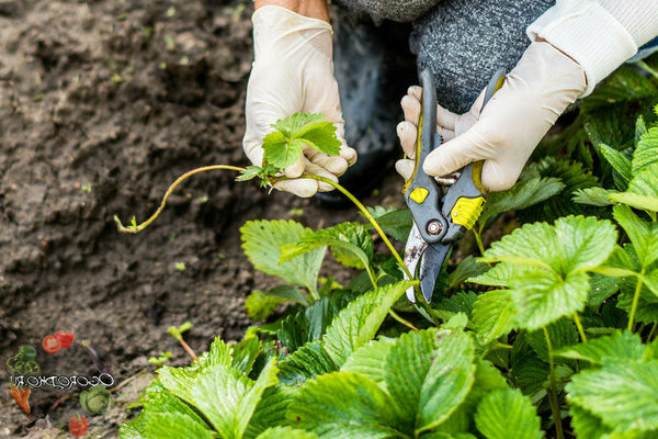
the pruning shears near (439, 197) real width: 0.069 m.
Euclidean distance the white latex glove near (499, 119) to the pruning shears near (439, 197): 0.084 m.
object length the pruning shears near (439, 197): 0.198 m.
